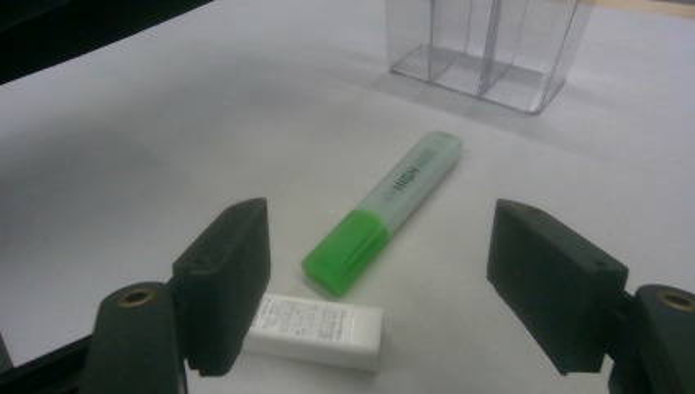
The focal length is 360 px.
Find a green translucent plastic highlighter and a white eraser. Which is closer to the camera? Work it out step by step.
Green translucent plastic highlighter: at (333, 265), depth ≈ 16.4 cm
White eraser: at (310, 330), depth ≈ 13.4 cm
Compare the depths: 13.4 < 16.4
Closer: white eraser
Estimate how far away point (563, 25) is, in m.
0.196
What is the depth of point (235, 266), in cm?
7.3
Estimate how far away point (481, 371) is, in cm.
13.8
